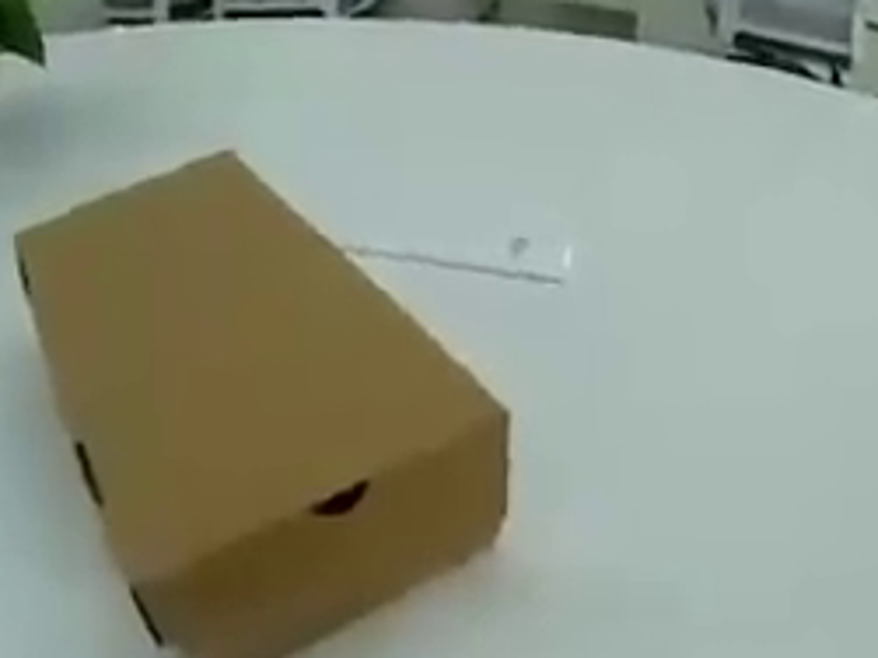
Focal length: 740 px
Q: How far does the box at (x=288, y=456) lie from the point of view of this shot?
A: 0.271 meters
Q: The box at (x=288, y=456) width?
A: 0.152 meters
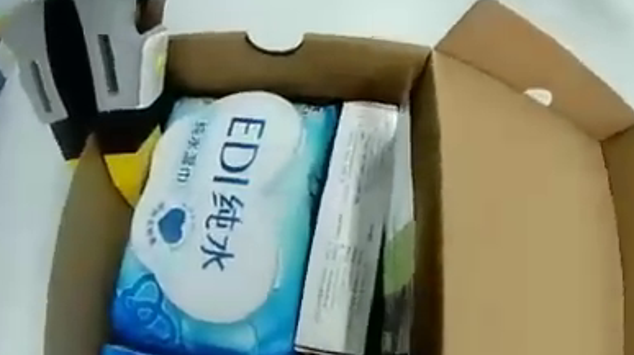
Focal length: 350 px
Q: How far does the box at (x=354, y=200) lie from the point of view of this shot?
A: 0.146 meters
